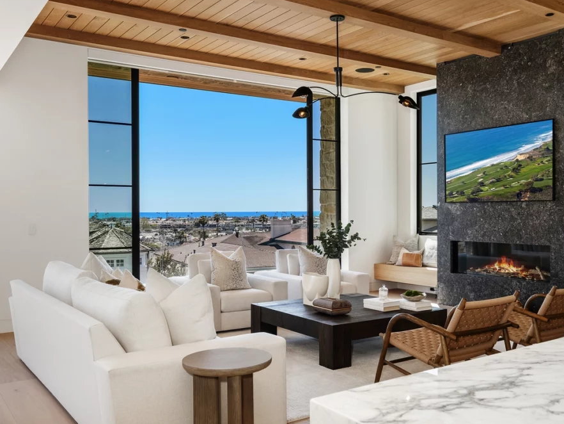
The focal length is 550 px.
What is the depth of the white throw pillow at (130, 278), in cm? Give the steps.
Opposite edges: (120, 280), (144, 286)
True size ≈ 18.6 cm
Size in pixels = √((144 - 120)² + (286 - 280)²) = 25 px
Depth = focal length · true size / size in pixels = 550 · 18.6 / 25 = 409.2 cm
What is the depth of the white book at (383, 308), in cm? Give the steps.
Opposite edges: (363, 306), (399, 309)
True size ≈ 32.3 cm
Size in pixels = √((399 - 363)² + (309 - 306)²) = 36 px
Depth = focal length · true size / size in pixels = 550 · 32.3 / 36 = 493.5 cm
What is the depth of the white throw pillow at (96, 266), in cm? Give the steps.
Opposite edges: (84, 259), (113, 276)
True size ≈ 28.3 cm
Size in pixels = √((113 - 84)² + (276 - 259)²) = 34 px
Depth = focal length · true size / size in pixels = 550 · 28.3 / 34 = 457.8 cm
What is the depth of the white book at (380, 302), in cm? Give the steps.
Opposite edges: (363, 302), (398, 300)
True size ≈ 31.7 cm
Size in pixels = √((398 - 363)² + (302 - 300)²) = 35 px
Depth = focal length · true size / size in pixels = 550 · 31.7 / 35 = 498.1 cm
